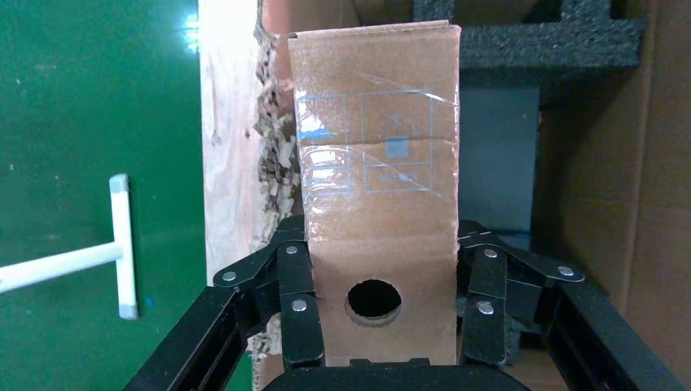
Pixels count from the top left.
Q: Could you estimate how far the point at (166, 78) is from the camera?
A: The distance between the lens and the point at (166, 78) is 45.6 cm.
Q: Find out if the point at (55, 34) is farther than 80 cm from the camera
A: no
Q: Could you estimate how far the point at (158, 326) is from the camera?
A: From the lens, the point at (158, 326) is about 52.5 cm away.
